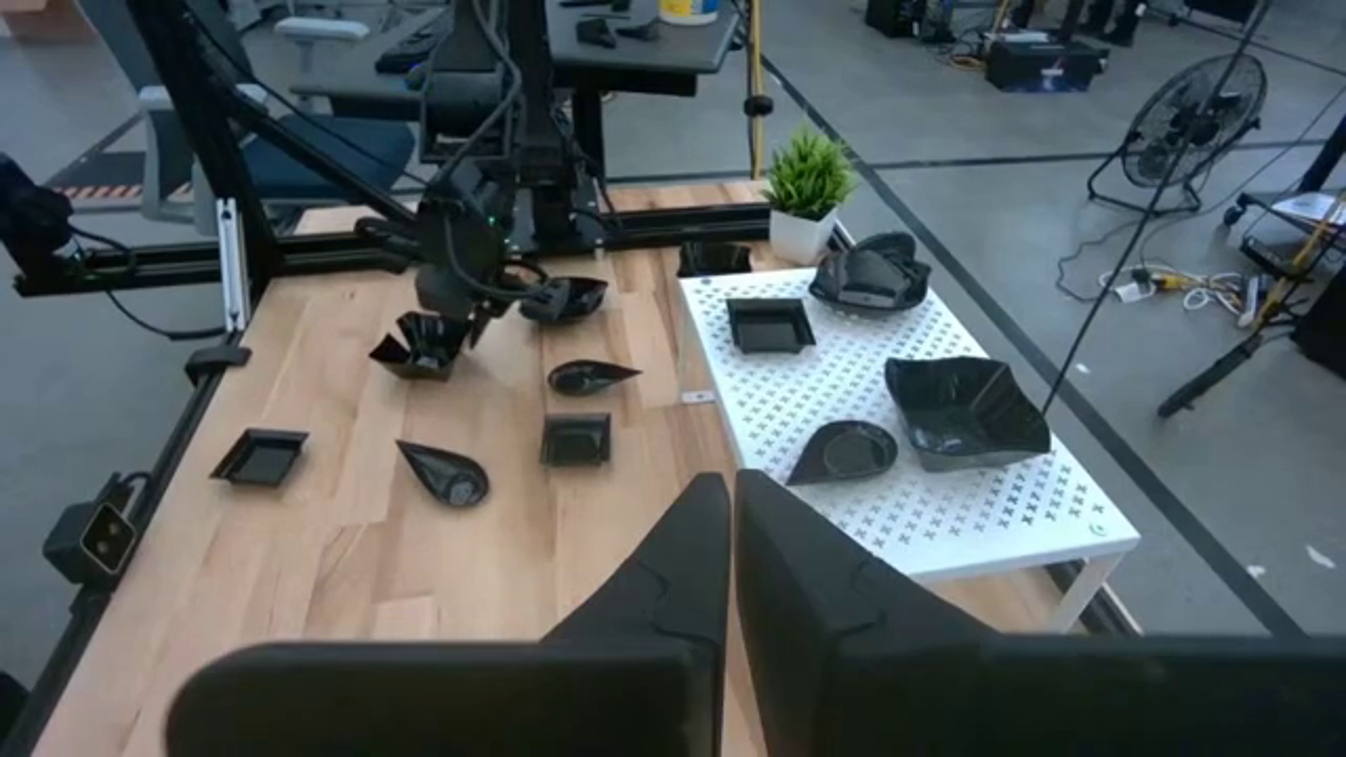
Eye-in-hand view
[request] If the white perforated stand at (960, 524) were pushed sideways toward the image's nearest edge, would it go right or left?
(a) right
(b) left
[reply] (a)
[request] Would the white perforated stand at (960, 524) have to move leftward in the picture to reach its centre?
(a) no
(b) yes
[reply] (b)
